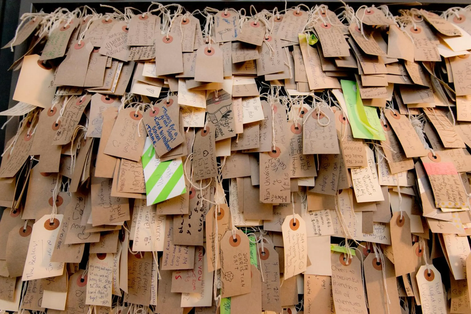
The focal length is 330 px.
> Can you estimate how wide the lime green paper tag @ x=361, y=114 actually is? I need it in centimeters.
Around 5.0 centimeters.
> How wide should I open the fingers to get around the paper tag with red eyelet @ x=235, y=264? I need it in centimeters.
Around 4.5 centimeters.
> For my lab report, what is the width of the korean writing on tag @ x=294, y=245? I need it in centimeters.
Around 3.6 centimeters.
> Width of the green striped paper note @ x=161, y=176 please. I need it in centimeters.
Around 6.2 centimeters.
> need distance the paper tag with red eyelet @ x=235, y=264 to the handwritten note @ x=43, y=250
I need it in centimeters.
Around 31.1 centimeters.
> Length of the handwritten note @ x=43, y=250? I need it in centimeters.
Around 10.5 centimeters.
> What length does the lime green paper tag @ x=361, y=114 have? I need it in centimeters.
Around 11.3 centimeters.
